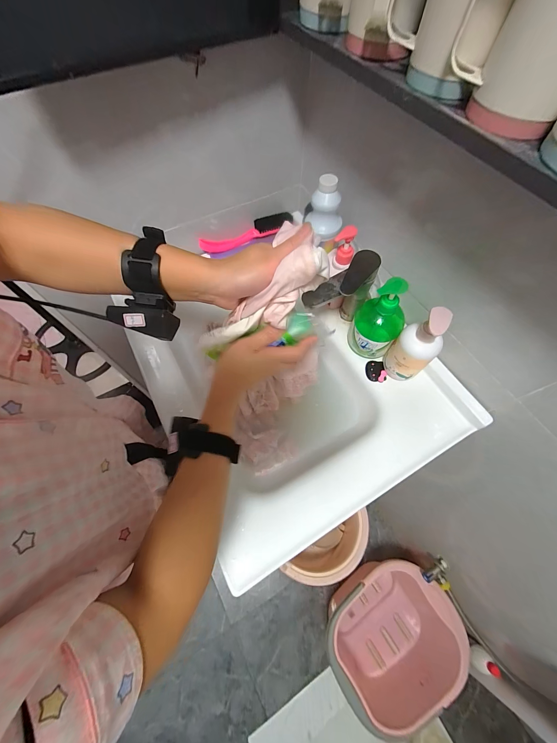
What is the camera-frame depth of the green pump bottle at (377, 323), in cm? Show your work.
Edges: (407, 282), (354, 352)
Actual size across the line of sight ≈ 14.7 cm
Size in the image = sqrt((407 - 354)^2 + (352 - 282)^2) = 88 px
Focal length ≈ 270 px
Depth = focal length * actual size / size in the image = 270 * 14.7 / 88 = 45.1 cm
